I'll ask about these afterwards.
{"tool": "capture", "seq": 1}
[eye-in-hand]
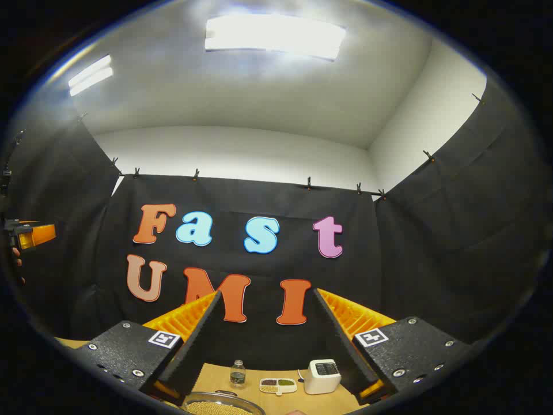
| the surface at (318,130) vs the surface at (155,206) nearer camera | surface at (155,206) |
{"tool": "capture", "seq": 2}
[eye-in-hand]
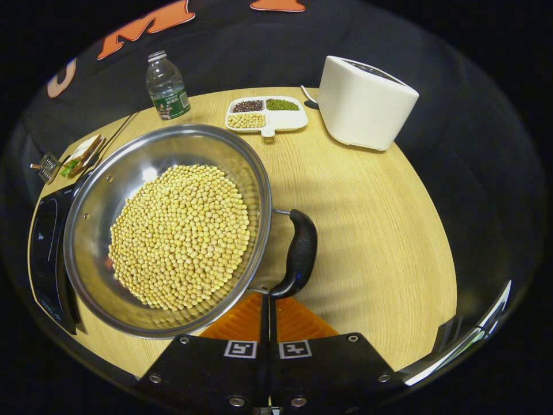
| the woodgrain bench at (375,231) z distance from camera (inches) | 8.0 |
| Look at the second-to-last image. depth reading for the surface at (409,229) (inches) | 26.2 |
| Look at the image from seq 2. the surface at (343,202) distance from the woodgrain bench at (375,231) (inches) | 2.3 |
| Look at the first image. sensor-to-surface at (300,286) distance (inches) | 26.0 |
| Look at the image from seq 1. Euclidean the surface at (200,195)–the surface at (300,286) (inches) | 25.0 |
